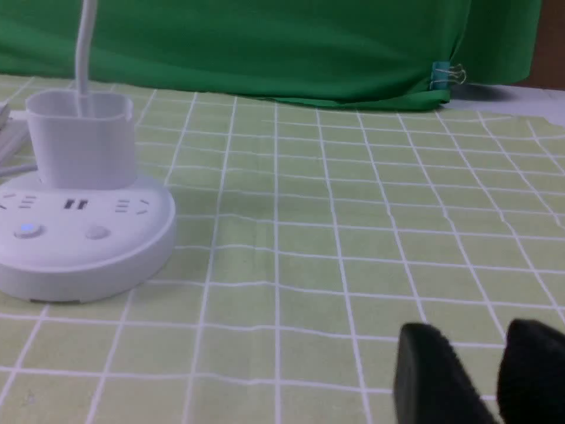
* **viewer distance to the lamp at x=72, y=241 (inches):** 13.0
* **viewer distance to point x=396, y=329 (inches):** 12.9
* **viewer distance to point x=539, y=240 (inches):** 16.5
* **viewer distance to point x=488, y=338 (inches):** 12.8
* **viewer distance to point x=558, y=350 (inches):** 3.8
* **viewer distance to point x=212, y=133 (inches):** 21.0
